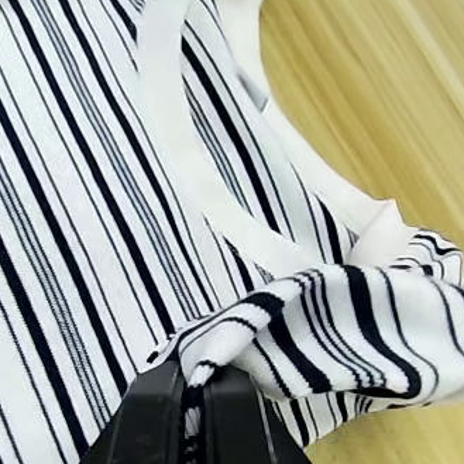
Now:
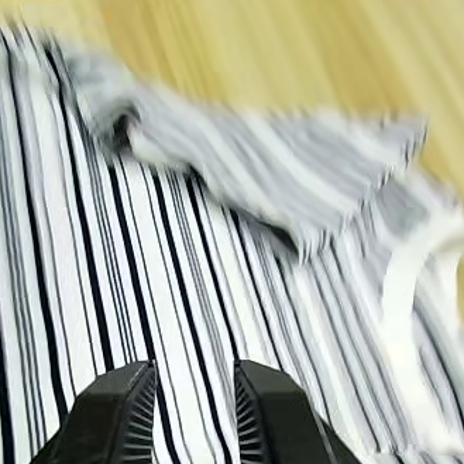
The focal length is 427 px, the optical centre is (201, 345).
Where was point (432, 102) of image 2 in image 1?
out of view
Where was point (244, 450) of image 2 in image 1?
on the gripper
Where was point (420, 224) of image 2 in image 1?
out of view
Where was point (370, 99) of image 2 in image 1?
out of view
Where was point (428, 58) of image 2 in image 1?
out of view
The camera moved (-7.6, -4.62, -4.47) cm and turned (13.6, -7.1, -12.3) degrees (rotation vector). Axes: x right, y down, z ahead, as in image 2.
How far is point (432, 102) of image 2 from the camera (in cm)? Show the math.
Match in image 1: out of view, so can't triangulate
Depth by eye ≈ 34.3 cm
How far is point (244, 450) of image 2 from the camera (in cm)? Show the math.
Match in image 1: it moves with the camera, so can't triangulate
Depth by eye ≈ 8.0 cm
